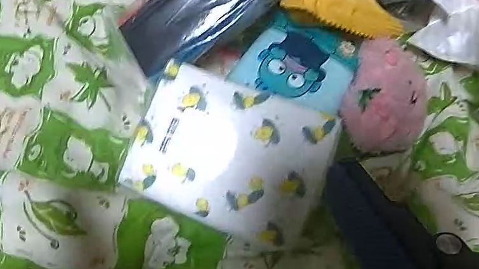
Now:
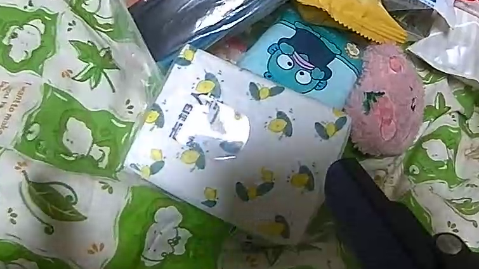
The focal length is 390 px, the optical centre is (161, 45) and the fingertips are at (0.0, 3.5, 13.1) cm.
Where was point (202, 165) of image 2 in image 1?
[192, 177]
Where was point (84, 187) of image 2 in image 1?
[82, 203]
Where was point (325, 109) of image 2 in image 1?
[312, 112]
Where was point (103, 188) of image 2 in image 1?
[101, 203]
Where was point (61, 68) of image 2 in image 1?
[59, 90]
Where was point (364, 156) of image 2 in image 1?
[365, 155]
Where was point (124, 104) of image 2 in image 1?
[121, 121]
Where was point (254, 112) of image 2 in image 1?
[239, 121]
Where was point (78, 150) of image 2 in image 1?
[78, 167]
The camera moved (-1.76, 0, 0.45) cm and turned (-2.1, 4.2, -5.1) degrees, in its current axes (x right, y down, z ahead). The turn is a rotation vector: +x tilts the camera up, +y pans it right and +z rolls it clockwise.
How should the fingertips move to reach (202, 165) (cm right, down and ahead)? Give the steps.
In image 1: (192, 177)
Lens distortion: small
With the camera's turn undone = (192, 177) rotated by (2.1, -4.2, 5.1) degrees = (152, 162)
Disparity in x = 152 − 202 = -50 px
Pixels from centre = 152 − 161 = -9 px
Depth = (focal length × move right − pixels from centre × move ahead) ÷ disparity = (390 × (-1.76) − (-9) × 0.45) ÷ (-50) = (-686.4 − (-4.05)) ÷ (-50) = -682.35 ÷ (-50) = 13.6 cm
Right of the camera ≈ 1.5 cm
Down from the camera ≈ 4.4 cm
From the fingertips = (right, down, depth) − fingertips = (1.5, 4.4, 13.6) − (0.0, 3.5, 13.1) = (1.5, 0.9, 0.5) cm
Would closing now pinch that exact spot? yes
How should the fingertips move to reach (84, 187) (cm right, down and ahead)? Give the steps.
In image 1: (82, 203)
Lens distortion: noticeable, but triangulation still works here
With the camera's turn undone = (82, 203) rotated by (2.1, -4.2, 5.1) degrees = (40, 181)
Disparity in x = 40 − 84 = -44 px
Pixels from centre = 40 − 161 = -121 px
Depth = (focal length × move right − pixels from centre × move ahead) ÷ disparity = (390 × (-1.76) − (-121) × 0.45) ÷ (-44) = (-686.4 − (-54.45)) ÷ (-44) = -631.95 ÷ (-44) = 14.4 cm
Right of the camera ≈ -3.0 cm
Down from the camera ≈ 5.6 cm
From the fingertips = (right, down, depth) − fingertips = (-3.0, 5.6, 14.4) − (0.0, 3.5, 13.1) = (-3.0, 2.1, 1.3) cm
Would closing now pinch that exact spot? no
